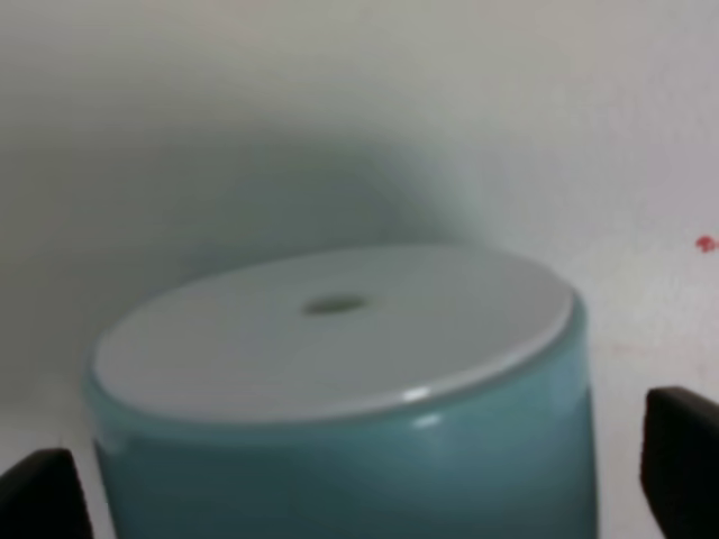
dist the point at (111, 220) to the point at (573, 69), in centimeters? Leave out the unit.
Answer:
9.5
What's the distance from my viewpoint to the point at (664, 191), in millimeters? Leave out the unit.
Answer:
143
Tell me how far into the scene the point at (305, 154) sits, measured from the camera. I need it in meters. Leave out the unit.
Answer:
0.135
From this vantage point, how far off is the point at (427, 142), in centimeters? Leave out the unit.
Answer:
13.6
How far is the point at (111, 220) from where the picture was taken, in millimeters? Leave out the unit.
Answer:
135
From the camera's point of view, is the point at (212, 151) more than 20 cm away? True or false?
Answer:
False
